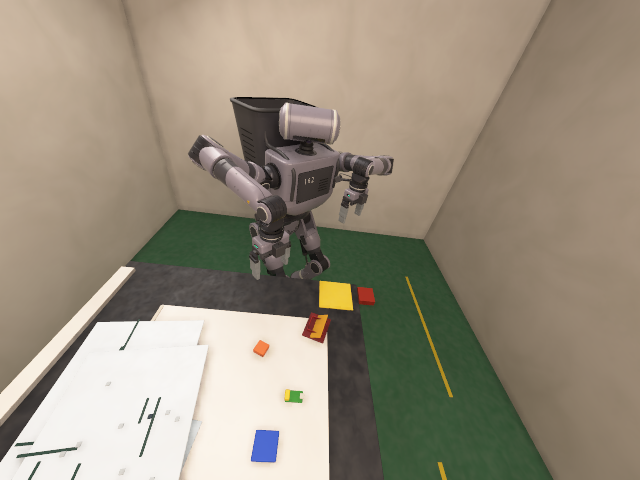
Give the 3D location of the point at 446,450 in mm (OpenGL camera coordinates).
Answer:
(670, -1114, -1236)

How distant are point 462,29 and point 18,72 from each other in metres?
2.524

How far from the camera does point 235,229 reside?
2.417 metres

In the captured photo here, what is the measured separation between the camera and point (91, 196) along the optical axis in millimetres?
1500

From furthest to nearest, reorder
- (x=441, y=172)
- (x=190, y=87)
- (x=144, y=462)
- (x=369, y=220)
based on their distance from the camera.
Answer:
(x=369, y=220) → (x=441, y=172) → (x=190, y=87) → (x=144, y=462)

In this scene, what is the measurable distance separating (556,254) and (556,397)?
759mm

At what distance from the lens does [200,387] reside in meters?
0.657

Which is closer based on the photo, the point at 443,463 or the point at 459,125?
the point at 443,463

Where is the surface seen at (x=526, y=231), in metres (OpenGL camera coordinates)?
(1.333, 0.055, -1.507)

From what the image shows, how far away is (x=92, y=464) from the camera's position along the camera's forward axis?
1.651ft

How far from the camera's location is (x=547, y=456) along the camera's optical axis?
4.076 feet

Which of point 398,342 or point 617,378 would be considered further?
point 398,342

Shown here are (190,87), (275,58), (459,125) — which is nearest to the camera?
(275,58)

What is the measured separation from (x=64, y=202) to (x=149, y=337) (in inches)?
48.23

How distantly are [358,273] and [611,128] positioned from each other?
171.1 cm

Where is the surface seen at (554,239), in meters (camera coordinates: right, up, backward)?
(1.341, 0.003, -1.335)

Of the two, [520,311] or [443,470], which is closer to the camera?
[443,470]

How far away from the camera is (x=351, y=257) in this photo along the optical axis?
91.86 inches

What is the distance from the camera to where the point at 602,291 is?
1099mm

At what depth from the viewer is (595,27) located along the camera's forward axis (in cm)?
125.6

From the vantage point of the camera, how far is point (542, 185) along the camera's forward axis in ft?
4.722

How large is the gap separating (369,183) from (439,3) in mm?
1307

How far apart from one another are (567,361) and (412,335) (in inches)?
31.54
